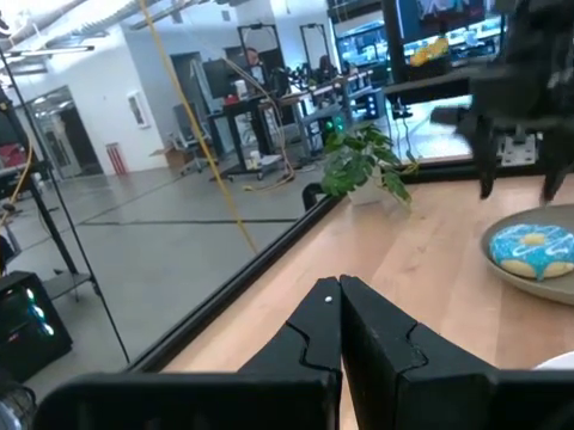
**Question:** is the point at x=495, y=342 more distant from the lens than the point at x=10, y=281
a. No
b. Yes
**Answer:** a

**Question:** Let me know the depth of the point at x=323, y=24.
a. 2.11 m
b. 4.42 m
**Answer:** b

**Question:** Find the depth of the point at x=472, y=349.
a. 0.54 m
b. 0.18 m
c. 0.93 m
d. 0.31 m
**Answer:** d

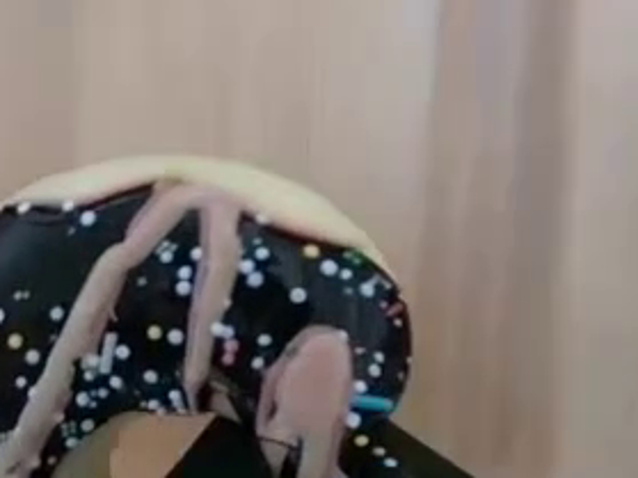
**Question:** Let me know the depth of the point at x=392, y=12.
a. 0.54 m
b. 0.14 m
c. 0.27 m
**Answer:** b

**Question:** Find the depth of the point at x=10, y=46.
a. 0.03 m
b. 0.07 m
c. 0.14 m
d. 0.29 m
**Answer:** c

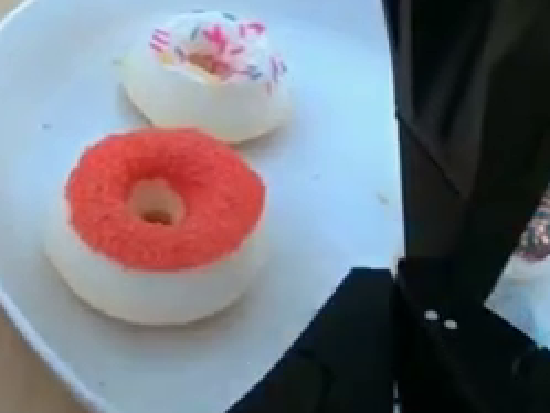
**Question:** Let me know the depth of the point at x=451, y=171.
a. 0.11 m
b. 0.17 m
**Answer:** a

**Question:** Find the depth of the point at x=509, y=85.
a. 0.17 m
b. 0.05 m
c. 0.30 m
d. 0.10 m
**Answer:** d

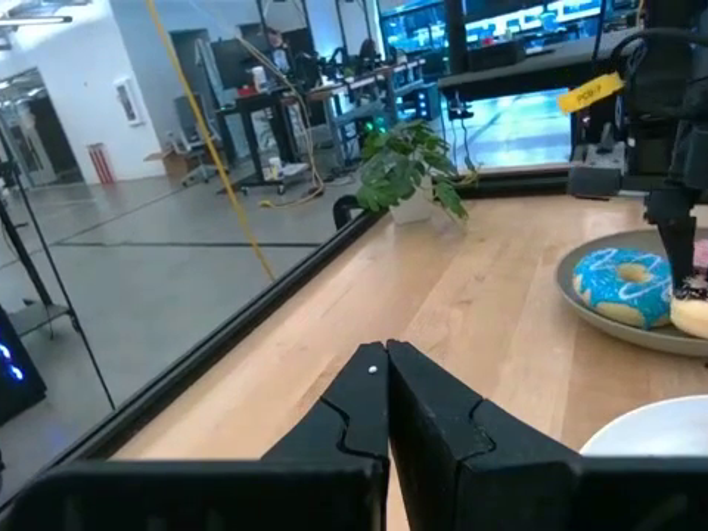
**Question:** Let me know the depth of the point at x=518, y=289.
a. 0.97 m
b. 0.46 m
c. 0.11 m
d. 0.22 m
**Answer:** b

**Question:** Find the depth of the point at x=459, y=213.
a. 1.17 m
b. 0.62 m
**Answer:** b

